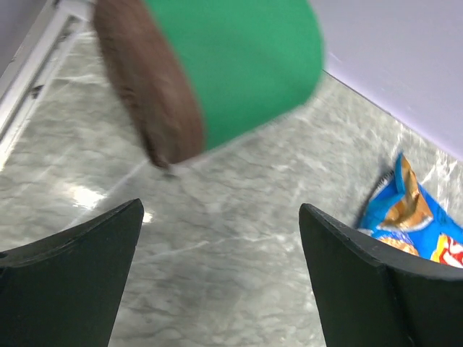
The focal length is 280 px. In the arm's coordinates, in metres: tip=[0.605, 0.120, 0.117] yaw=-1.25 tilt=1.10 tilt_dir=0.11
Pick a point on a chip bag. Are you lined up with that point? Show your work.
Chip bag: at (402, 217)
Spot straight below the gripper: (180, 214)
Error right in the image ≈ 0.203 m
Error up in the image ≈ 0.001 m
Image right, in the arm's axes = (cos(yaw), sin(yaw)) = (cos(-1.25), sin(-1.25)) = (0.315, -0.949)
Image up, in the arm's axes = (-sin(yaw), cos(yaw)) = (0.949, 0.315)
Move = error right · image right + error up · image up = 0.203 · (0.315, -0.949) + 0.001 · (0.949, 0.315) = (0.065, -0.192) m
Target = tip + move = (0.605, 0.120) + (0.065, -0.192) = (0.670, -0.072) m
Distance to move = √(0.065² + (-0.192)²) = 0.203 m
Lined up (within 0.02 m)? 0.203 ≥ 0.02, so no
